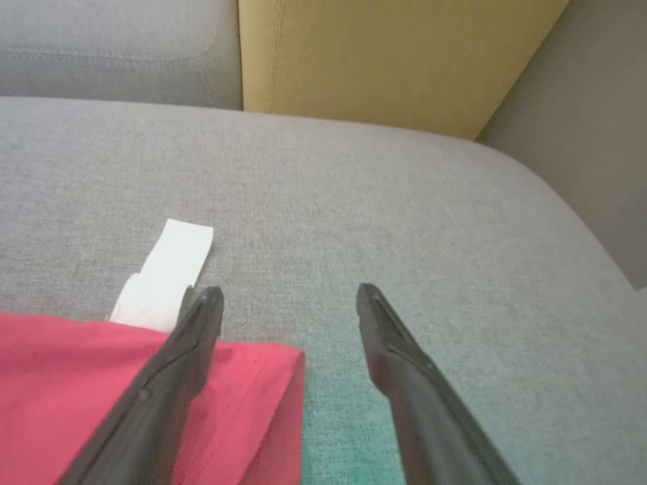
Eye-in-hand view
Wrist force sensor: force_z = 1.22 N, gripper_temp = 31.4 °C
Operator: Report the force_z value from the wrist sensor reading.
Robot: The force_z reading is 1.22 N.
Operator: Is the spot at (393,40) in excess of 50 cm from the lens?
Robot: Nope
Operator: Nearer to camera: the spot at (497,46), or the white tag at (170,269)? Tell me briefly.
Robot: The white tag at (170,269) is the nearer one.
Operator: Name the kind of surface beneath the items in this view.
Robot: They are on a grey fabric surface that looks like a sofa seat.
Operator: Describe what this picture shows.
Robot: Two dark gripper fingers reach over a folded red cloth with a white tag on a grey upholstered seat, with a yellow cushion behind.
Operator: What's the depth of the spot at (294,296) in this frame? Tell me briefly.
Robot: 15.6 cm or so.
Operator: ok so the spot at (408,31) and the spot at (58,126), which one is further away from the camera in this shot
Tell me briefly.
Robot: The spot at (408,31) is further away.
